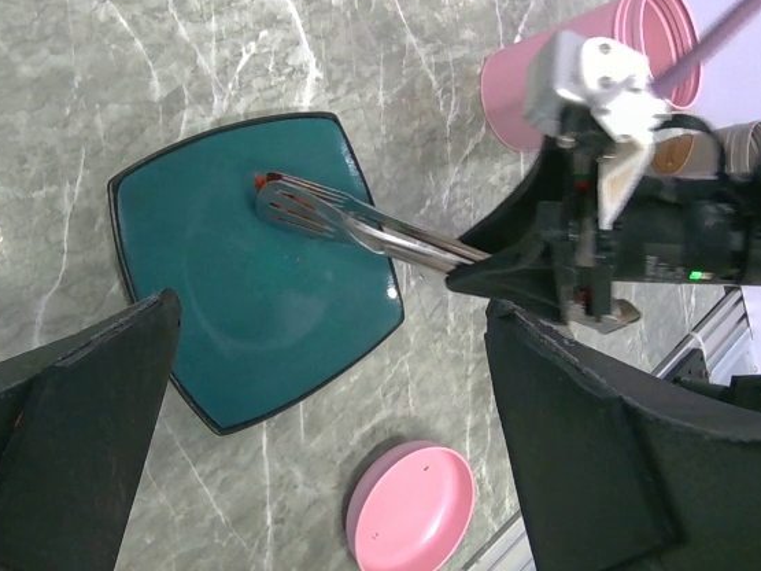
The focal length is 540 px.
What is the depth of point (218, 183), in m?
0.341
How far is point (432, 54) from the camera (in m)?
0.486
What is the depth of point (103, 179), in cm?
31.9
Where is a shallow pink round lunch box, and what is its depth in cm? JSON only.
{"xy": [413, 501], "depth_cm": 43.0}
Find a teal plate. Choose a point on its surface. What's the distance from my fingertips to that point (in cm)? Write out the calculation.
Where the fingertips would meet: at (330, 309), depth: about 14.9 cm
Teal plate: at (285, 309), depth: about 36.8 cm
Ahead = object depth - fingertip depth = 36.8 - 14.9 = 21.9 cm
Right of the fingertips: about -3.9 cm
Down from the fingertips: about 2.6 cm
Distance = sqrt(ahead^2 + right^2 + down^2) = sqrt(21.9^2 + (-3.9)^2 + 2.6^2) = 22.4 cm
